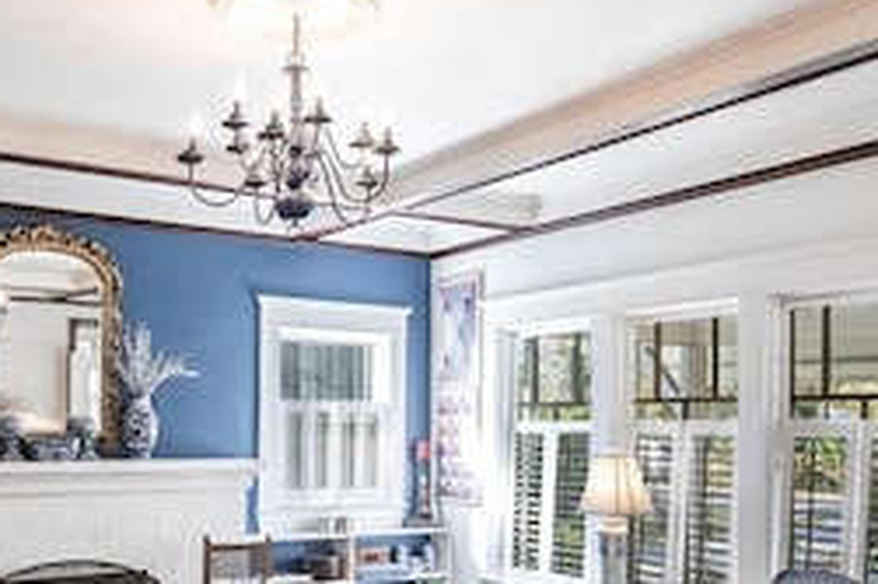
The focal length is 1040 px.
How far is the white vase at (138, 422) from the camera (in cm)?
547.3
